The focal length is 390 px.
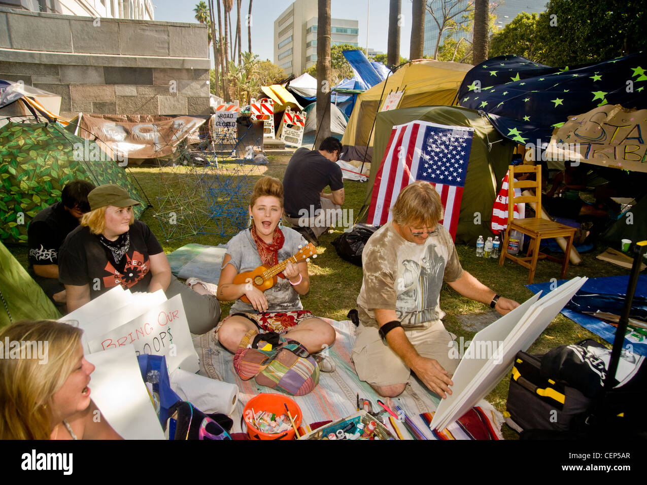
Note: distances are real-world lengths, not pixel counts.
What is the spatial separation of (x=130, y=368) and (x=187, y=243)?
4544 millimetres

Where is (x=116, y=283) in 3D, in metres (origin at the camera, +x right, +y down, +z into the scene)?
(-1.60, 0.32, 3.03)

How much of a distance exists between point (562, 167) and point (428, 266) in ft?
28.0

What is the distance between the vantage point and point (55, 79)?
12.4m

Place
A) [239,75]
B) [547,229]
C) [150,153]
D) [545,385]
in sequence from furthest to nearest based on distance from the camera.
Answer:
[239,75]
[150,153]
[547,229]
[545,385]

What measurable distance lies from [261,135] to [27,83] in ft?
27.1

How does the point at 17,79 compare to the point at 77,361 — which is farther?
the point at 17,79

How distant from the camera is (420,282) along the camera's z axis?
280 centimetres

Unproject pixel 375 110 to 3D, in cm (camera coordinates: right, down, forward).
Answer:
(150, -383, 1126)

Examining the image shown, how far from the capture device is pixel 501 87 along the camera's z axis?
264 inches

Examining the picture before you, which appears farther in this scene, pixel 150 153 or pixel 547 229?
pixel 150 153

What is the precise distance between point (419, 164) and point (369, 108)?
6436 millimetres

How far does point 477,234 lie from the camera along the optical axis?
6.24m

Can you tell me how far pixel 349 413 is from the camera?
2.69 m

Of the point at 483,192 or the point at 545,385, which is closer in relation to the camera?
the point at 545,385

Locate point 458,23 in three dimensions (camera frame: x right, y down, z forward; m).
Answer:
(9.73, -15.79, 28.03)

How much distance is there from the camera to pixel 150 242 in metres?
3.29

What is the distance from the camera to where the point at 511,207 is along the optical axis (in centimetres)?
538

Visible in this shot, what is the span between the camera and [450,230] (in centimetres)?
562

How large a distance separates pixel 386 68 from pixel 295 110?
8619mm

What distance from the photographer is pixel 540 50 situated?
60.2 feet

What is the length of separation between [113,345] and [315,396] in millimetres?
1397

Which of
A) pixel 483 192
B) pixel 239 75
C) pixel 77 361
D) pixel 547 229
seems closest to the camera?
pixel 77 361
